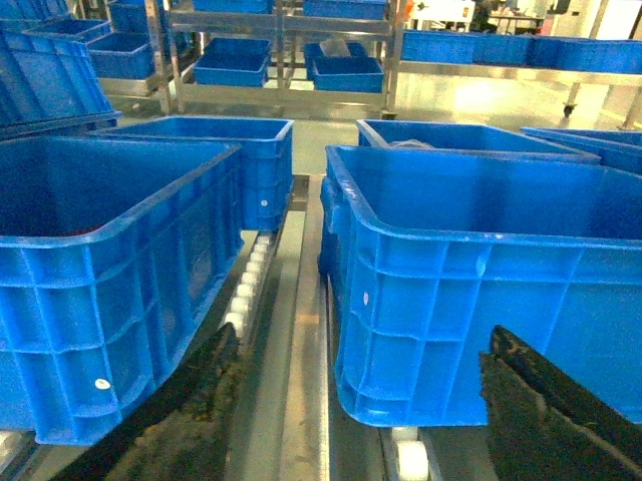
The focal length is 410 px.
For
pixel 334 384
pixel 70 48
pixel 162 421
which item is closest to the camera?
pixel 162 421

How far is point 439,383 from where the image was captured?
0.296m

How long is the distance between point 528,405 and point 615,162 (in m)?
0.825

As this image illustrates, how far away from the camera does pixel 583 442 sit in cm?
6.7

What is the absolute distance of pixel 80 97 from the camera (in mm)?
865

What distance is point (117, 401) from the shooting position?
0.934 ft

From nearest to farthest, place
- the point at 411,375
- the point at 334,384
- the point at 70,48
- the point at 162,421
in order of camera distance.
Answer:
the point at 162,421 < the point at 411,375 < the point at 334,384 < the point at 70,48

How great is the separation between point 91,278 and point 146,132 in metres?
0.713

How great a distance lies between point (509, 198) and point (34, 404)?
0.593 meters

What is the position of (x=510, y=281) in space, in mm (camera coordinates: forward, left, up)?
(260, -115, -20)

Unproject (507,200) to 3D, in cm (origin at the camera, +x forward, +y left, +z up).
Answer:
(59.6, -26.0, 7.2)

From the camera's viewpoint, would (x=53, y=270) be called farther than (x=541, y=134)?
No

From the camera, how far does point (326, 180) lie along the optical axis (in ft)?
1.498

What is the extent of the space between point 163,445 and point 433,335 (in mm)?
233

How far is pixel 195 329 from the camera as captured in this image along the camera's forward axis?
40.3 cm

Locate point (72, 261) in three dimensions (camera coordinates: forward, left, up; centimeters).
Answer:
(23.9, 15.4, -0.7)

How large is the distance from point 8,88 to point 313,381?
770 millimetres

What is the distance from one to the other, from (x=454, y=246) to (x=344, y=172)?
0.173m

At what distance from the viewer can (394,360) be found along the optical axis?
0.939ft

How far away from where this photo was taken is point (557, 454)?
2.69 inches

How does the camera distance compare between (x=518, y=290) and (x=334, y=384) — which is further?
(x=334, y=384)

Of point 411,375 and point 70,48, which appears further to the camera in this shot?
point 70,48

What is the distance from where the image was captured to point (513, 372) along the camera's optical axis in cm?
8.6
